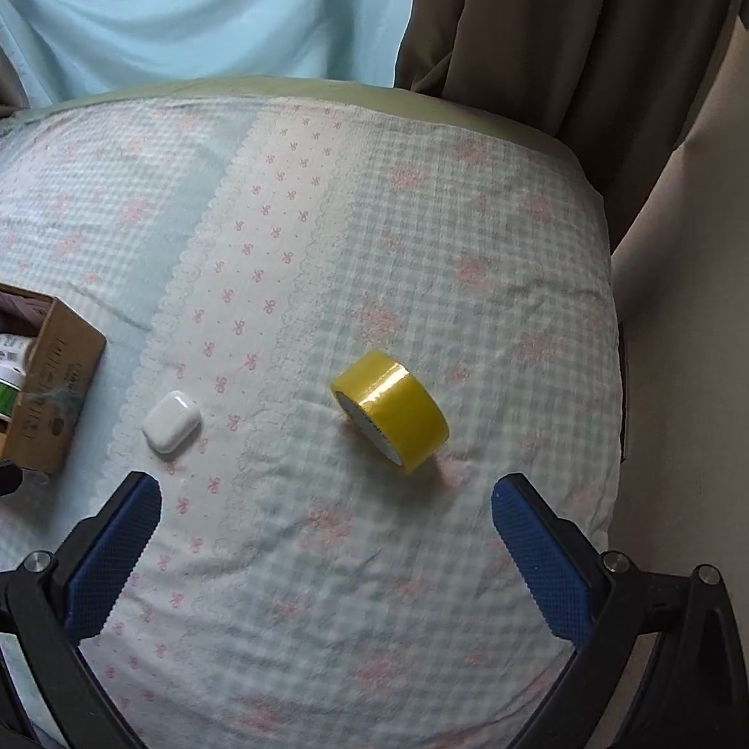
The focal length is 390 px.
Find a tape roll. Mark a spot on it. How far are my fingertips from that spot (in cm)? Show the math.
Where the fingertips would meet: pixel (327, 474), depth ≈ 12.9 cm
Tape roll: pixel (381, 396), depth ≈ 26.0 cm
Ahead = object depth - fingertip depth = 26.0 - 12.9 = 13.1 cm
Right of the fingertips ≈ 3.7 cm
Down from the fingertips ≈ -1.6 cm
Straight-line distance = √(ahead² + right² + down²) = √(13.1² + 3.7² + (-1.6)²) = 13.7 cm
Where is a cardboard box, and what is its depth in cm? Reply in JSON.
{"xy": [68, 347], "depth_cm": 32.9}
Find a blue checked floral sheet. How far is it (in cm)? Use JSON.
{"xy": [314, 601], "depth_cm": 28.8}
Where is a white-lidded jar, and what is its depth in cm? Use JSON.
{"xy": [4, 347], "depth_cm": 34.3}
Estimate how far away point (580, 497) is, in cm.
29.8
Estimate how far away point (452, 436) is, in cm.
32.8
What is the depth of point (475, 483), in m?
0.311
